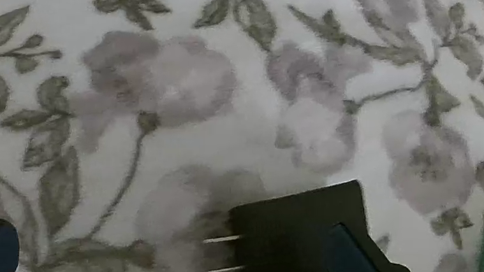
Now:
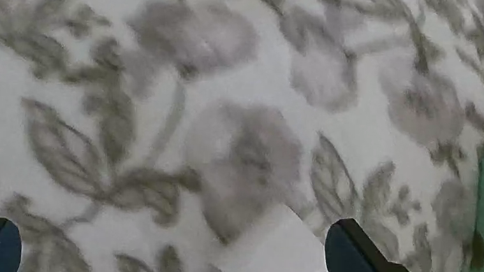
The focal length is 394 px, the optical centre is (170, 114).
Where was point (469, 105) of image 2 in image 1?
[481, 163]
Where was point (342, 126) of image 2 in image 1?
hidden
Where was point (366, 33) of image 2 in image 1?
[371, 78]
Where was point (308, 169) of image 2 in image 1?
hidden
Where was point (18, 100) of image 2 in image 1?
out of view
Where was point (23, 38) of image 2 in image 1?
out of view
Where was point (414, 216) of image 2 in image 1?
out of view
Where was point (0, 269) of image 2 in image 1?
on the gripper
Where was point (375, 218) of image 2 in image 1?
out of view
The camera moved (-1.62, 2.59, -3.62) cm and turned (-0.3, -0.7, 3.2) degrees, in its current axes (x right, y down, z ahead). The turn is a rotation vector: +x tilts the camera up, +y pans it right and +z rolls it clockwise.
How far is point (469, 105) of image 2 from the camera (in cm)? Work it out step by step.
Same point in image 1: (481, 163)
Lens distortion: too large to triangulate
Estimated depth: about 22.3 cm
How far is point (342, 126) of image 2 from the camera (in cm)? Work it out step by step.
Same point in image 1: hidden, so can't triangulate
Estimated depth: about 20.9 cm
